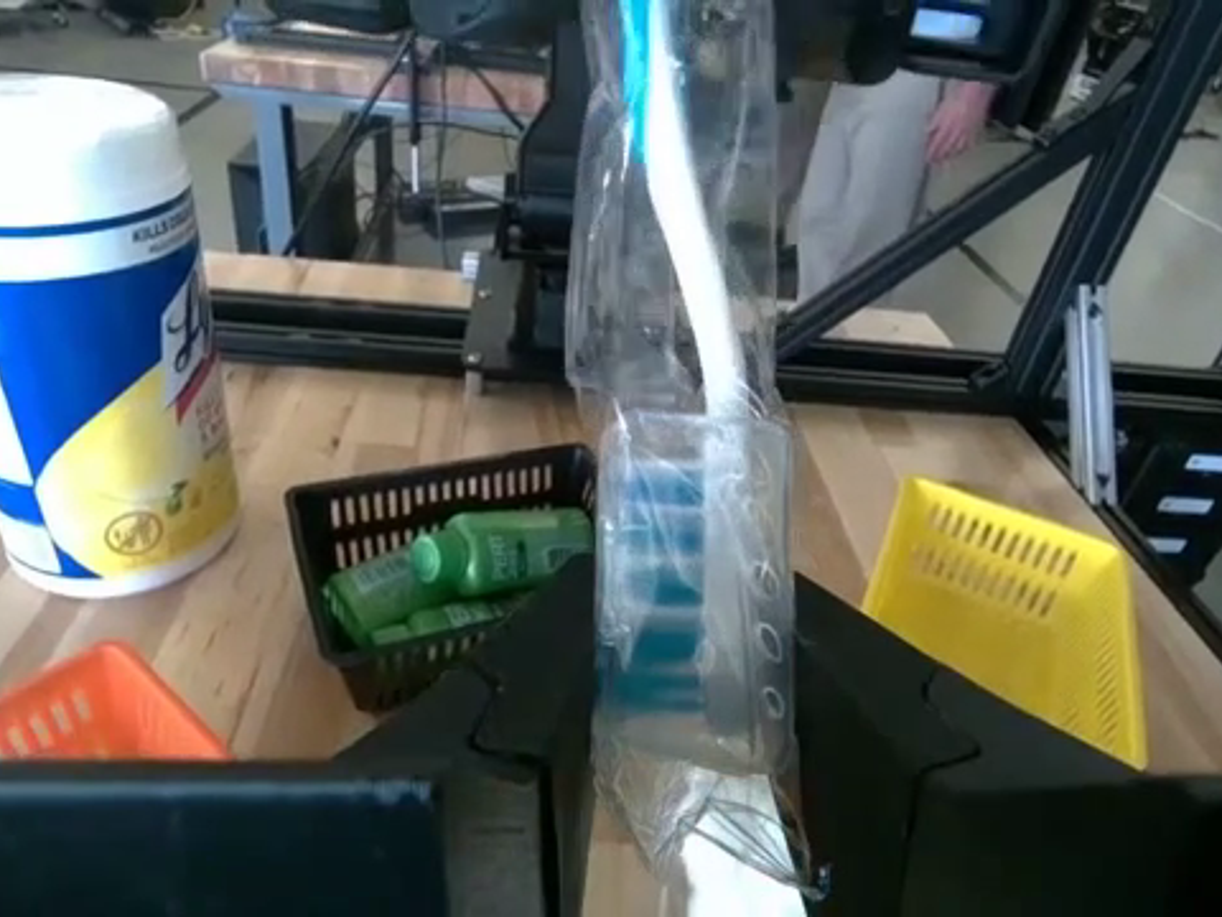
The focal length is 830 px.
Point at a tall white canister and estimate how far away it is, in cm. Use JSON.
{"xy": [24, 166], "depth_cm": 28.5}
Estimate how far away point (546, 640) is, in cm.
8.0
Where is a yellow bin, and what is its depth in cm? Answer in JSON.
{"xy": [996, 587], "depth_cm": 45.5}
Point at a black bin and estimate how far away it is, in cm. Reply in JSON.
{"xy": [357, 518], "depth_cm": 41.0}
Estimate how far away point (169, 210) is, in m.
0.326
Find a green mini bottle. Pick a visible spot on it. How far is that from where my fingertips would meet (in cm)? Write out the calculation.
Where the fingertips would meet: at (676, 610), depth ~ 11.0 cm
Green mini bottle: at (495, 551), depth ~ 38.4 cm
Forward = object depth - fingertip depth = 38.4 - 11.0 = 27.4 cm
Right of the fingertips ~ -5.9 cm
Down from the fingertips ~ 2.1 cm
Distance = sqrt(forward**2 + right**2 + down**2) = sqrt(27.4**2 + (-5.9)**2 + 2.1**2) = 28.1 cm
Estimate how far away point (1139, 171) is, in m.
0.538
